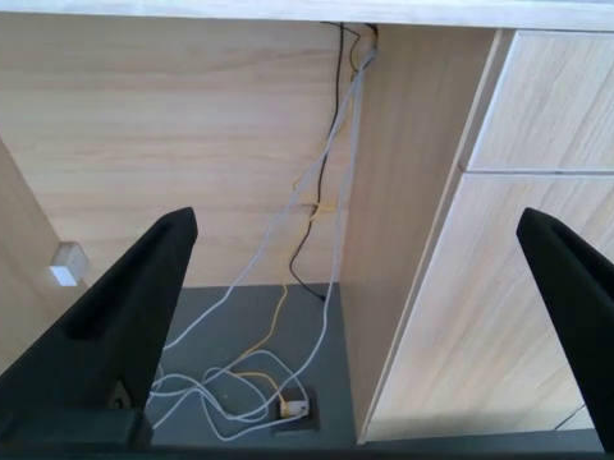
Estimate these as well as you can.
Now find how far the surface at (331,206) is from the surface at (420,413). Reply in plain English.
The distance of the surface at (420,413) from the surface at (331,206) is about 504 millimetres.

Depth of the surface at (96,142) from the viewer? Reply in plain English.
The distance between the lens and the surface at (96,142) is 935 millimetres.

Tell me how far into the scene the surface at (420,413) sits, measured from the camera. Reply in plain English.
The surface at (420,413) lies at roughly 785 millimetres from the camera.

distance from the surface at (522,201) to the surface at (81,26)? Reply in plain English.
The surface at (81,26) lies at a distance from the surface at (522,201) of about 776 millimetres.

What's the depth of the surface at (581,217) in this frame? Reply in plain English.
The estimated depth of the surface at (581,217) from the camera is 424 millimetres.

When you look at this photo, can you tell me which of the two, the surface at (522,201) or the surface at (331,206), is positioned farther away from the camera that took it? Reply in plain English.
Comparing the surface at (522,201) with the surface at (331,206), the object at greater depth is the surface at (331,206).

